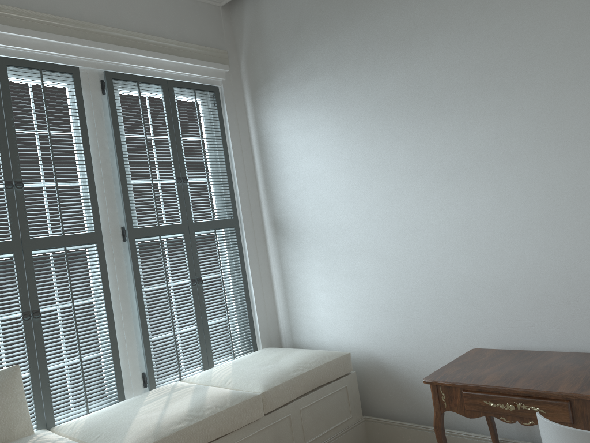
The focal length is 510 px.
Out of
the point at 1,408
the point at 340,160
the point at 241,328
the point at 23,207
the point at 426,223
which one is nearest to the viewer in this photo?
the point at 1,408

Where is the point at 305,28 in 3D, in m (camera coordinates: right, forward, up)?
(0.07, 3.40, 1.28)

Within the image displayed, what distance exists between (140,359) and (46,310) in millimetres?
654

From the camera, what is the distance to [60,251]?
2.74 metres

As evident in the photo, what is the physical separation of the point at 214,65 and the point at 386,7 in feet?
4.36

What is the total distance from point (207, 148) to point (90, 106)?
2.82 feet

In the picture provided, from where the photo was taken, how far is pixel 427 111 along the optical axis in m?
2.85

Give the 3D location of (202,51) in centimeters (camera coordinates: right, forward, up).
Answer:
(-66, 364, 121)

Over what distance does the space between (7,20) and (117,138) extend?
2.68 ft

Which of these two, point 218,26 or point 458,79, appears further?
point 218,26

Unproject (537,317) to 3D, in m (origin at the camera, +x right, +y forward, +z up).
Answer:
(1.20, 2.53, -0.48)

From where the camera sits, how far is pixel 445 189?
2.81 m

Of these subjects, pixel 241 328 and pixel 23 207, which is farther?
pixel 241 328

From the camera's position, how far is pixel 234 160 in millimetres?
3746

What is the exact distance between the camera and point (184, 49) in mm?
3532

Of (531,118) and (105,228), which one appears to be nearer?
(531,118)

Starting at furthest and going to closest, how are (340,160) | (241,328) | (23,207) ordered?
1. (241,328)
2. (340,160)
3. (23,207)

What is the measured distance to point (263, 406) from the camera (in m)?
2.64

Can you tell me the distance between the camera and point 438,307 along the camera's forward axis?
2.90 meters

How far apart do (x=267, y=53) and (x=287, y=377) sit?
7.34 ft

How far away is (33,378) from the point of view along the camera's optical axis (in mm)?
2569

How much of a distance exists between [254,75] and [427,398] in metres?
2.49

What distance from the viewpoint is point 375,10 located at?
3.02m
